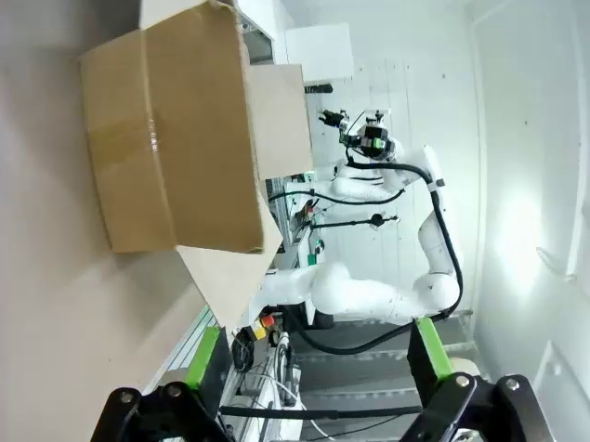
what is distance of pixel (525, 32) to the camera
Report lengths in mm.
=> 1838 millimeters.
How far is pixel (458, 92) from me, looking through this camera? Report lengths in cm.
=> 282.9 centimeters.
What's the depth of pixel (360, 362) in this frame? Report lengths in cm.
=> 357.9 centimeters.
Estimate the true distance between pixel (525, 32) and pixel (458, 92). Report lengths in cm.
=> 102.6 centimeters.
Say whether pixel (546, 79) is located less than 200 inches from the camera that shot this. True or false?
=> True.
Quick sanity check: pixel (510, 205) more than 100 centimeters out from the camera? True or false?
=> True.
